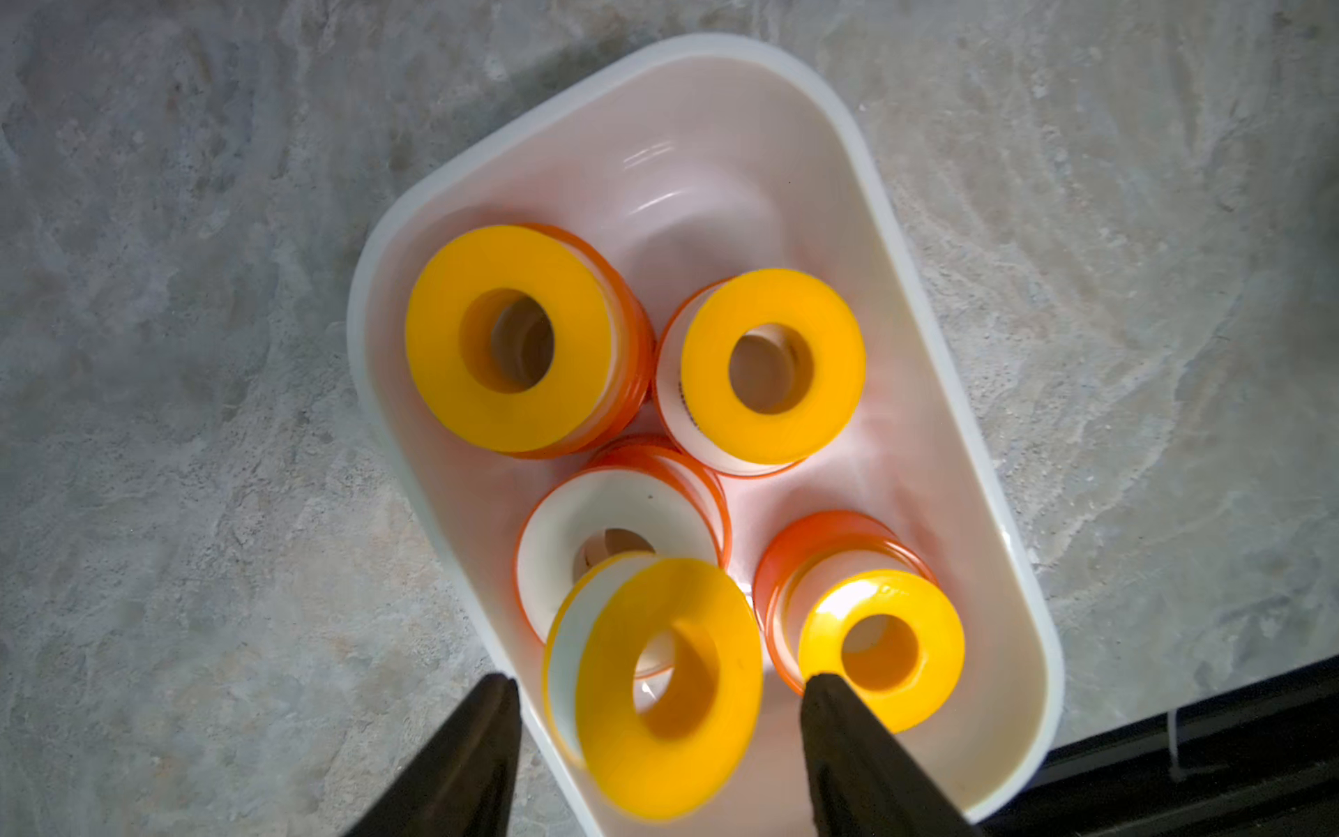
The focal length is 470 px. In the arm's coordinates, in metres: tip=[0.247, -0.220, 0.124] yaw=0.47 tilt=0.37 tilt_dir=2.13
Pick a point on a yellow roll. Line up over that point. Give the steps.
Yellow roll: pixel (783, 300)
Where the gripper would land: (672, 517)
Gap right in the image ~ 0.037 m
Gap up in the image ~ 0.081 m
Image right, in the arm's axes = (cos(yaw), sin(yaw)) = (cos(0.47), sin(0.47)) = (0.892, 0.453)
Image up, in the arm's axes = (-sin(yaw), cos(yaw)) = (-0.453, 0.892)
Move = gap right * image right + gap up * image up = 0.037 * (0.892, 0.453) + 0.081 * (-0.453, 0.892) = (-0.004, 0.089) m
Goal = tip + move = (0.247, -0.220) + (-0.004, 0.089) = (0.243, -0.131) m
Length of the move = sqrt((-0.004)**2 + 0.089**2) = 0.089 m
Lined up already (within 0.02 m)? 0.089 >= 0.02, so no
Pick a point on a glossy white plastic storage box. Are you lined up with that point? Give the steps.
Glossy white plastic storage box: pixel (699, 161)
Where the gripper would land: (672, 517)
Gap right in the image ~ 0.012 m
Gap up in the image ~ 0.136 m
Image right, in the arm's axes = (cos(yaw), sin(yaw)) = (cos(0.47), sin(0.47)) = (0.892, 0.453)
Image up, in the arm's axes = (-sin(yaw), cos(yaw)) = (-0.453, 0.892)
Move = gap right * image right + gap up * image up = 0.012 * (0.892, 0.453) + 0.136 * (-0.453, 0.892) = (-0.051, 0.127) m
Goal = tip + move = (0.247, -0.220) + (-0.051, 0.127) = (0.196, -0.093) m
Length of the move = sqrt((-0.051)**2 + 0.127**2) = 0.137 m
Lined up (within 0.02 m)? 0.137 >= 0.02, so no
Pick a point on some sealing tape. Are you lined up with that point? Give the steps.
Sealing tape: pixel (546, 416)
Where the gripper would land: (672, 517)
Gap right in the image ~ -0.035 m
Gap up in the image ~ 0.049 m
Image right, in the arm's axes = (cos(yaw), sin(yaw)) = (cos(0.47), sin(0.47)) = (0.892, 0.453)
Image up, in the arm's axes = (-sin(yaw), cos(yaw)) = (-0.453, 0.892)
Move = gap right * image right + gap up * image up = -0.035 * (0.892, 0.453) + 0.049 * (-0.453, 0.892) = (-0.053, 0.028) m
Goal = tip + move = (0.247, -0.220) + (-0.053, 0.028) = (0.194, -0.192) m
Length of the move = sqrt((-0.053)**2 + 0.028**2) = 0.060 m
Lined up (within 0.02 m)? 0.060 >= 0.02, so no
